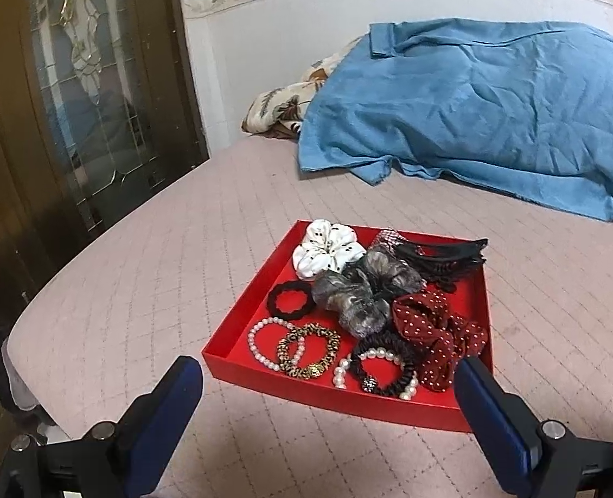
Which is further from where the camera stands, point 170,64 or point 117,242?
point 170,64

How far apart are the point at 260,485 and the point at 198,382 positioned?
0.156 m

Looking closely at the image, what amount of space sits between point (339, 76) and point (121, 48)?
0.705m

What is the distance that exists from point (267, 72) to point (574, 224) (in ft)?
3.373

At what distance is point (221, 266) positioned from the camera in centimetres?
42.9

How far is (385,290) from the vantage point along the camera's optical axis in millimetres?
292

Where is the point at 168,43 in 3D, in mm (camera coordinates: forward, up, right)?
(946, 730, -499)

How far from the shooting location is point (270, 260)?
37.0 cm

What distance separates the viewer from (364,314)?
0.913ft

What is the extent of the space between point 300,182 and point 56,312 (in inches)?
19.30

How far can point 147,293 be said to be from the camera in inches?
15.68

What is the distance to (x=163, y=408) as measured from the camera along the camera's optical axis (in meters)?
0.079

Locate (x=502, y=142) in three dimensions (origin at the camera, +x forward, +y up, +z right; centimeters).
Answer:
(52.7, 20.7, 36.4)

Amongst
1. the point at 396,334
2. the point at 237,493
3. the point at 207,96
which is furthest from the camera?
the point at 207,96

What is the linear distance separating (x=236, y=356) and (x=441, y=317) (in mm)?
188

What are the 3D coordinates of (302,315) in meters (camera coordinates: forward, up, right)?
(0.327, -0.066, -0.004)

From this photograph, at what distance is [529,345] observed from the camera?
0.265 metres

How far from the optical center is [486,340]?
241 mm

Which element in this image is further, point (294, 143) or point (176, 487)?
point (294, 143)

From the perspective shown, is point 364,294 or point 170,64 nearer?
point 364,294

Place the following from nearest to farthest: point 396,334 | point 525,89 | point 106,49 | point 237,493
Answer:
point 237,493 → point 396,334 → point 525,89 → point 106,49

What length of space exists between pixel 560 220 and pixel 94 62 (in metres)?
1.219

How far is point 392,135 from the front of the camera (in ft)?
2.055
